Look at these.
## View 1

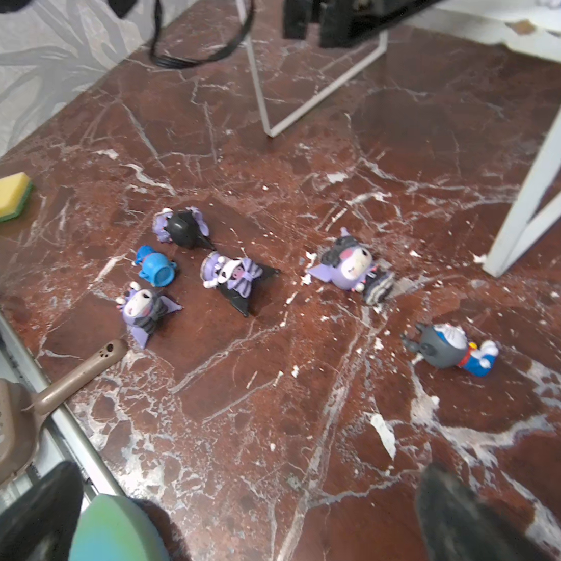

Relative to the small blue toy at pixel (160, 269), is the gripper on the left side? no
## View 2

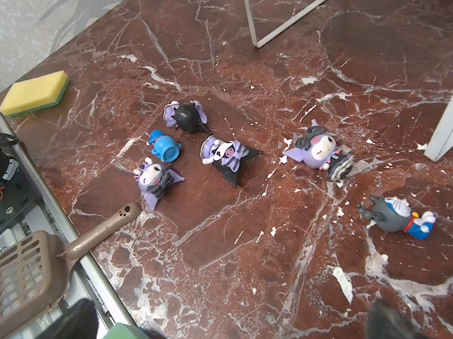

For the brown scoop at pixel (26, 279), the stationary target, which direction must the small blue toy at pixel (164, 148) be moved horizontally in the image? left
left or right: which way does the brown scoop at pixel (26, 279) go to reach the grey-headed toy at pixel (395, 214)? right
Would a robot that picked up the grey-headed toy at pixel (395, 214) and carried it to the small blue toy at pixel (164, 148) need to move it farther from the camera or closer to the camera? farther
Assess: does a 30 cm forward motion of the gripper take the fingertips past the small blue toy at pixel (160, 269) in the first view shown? yes
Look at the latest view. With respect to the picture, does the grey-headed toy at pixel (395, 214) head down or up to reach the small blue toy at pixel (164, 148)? up
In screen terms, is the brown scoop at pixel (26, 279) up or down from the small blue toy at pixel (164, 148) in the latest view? down
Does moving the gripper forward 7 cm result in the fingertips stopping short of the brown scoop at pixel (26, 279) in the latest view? yes
